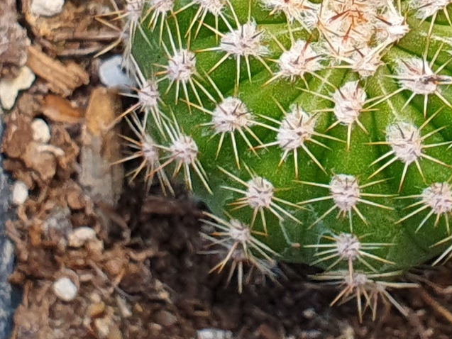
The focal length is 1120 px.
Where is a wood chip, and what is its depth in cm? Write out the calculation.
Location: (101, 147)
Edge pixels: (101, 88), (103, 201)
Size in the image = sqrt((103 - 101)^2 + (201 - 88)^2) = 113 px
Physical size: about 1.4 cm
Depth = focal length * physical size / size in the image = 1120 * 1.4 / 113 = 13.9 cm
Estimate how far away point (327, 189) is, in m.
0.108
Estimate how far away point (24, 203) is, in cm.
13.1
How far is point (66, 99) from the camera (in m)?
0.136
